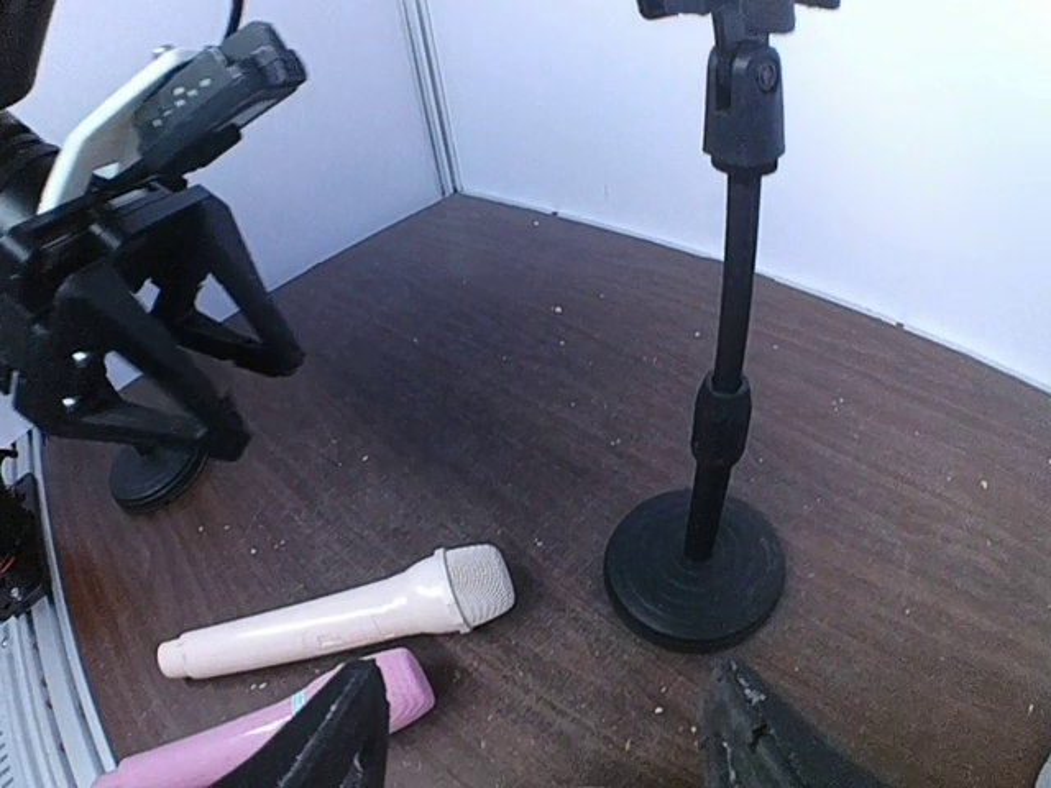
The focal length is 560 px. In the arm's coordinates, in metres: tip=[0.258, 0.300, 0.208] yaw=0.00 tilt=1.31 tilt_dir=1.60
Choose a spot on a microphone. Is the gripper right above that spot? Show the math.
Microphone: at (457, 590)
Spot straight below the gripper: below the picture
Error right in the picture ≈ -0.062 m
Error up in the picture ≈ 0.113 m
Picture right, in the arm's axes = (cos(yaw), sin(yaw)) = (cos(0.00), sin(0.00)) = (1.000, 0.000)
Picture up, in the arm's axes = (-sin(yaw), cos(yaw)) = (0.000, 1.000)
Move = error right * picture right + error up * picture up = -0.062 * (1.000, 0.000) + 0.113 * (0.000, 1.000) = (-0.062, 0.113) m
Goal = tip + move = (0.258, 0.300) + (-0.062, 0.113) = (0.196, 0.413) m
Distance to move = sqrt((-0.062)^2 + 0.113^2) = 0.129 m
Lined up (within 0.02 m)? 0.129 >= 0.02, so no
